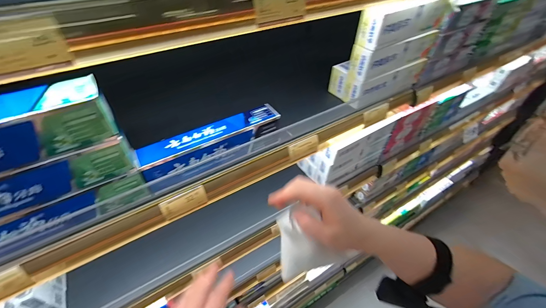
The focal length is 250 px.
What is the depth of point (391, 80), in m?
0.53
